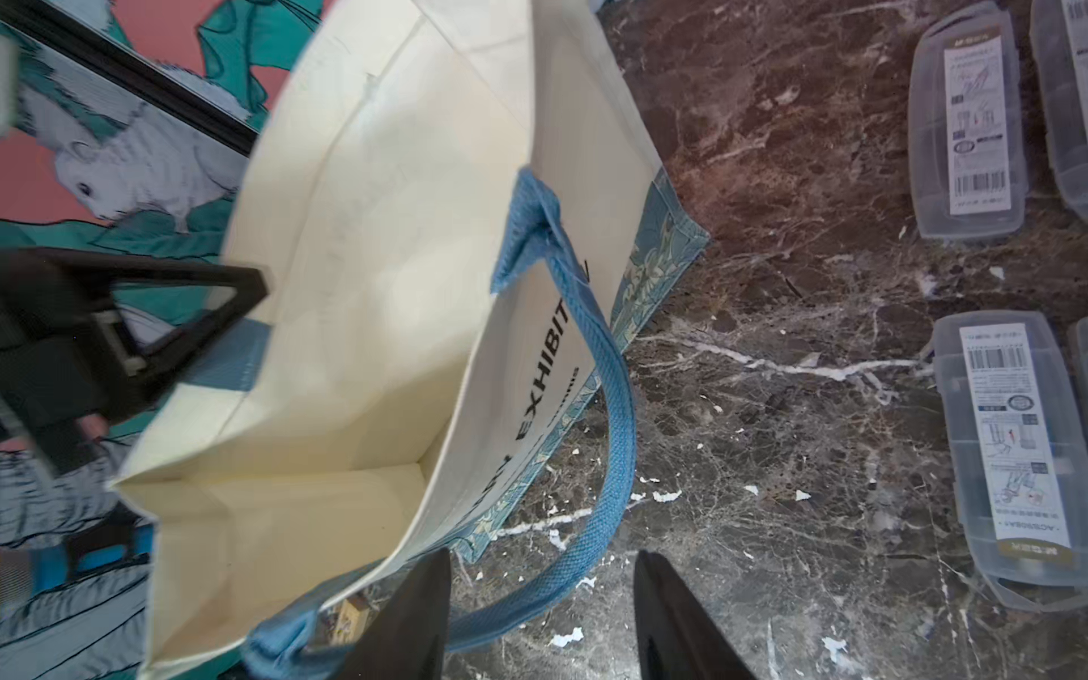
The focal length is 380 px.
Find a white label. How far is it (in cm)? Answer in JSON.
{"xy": [980, 192], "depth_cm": 22.1}
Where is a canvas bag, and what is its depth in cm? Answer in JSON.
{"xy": [409, 119], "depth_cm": 21.5}
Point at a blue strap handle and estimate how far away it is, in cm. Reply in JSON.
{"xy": [534, 246], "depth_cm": 10.3}
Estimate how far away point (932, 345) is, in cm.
23.3
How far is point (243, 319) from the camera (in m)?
0.220
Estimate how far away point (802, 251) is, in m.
0.275
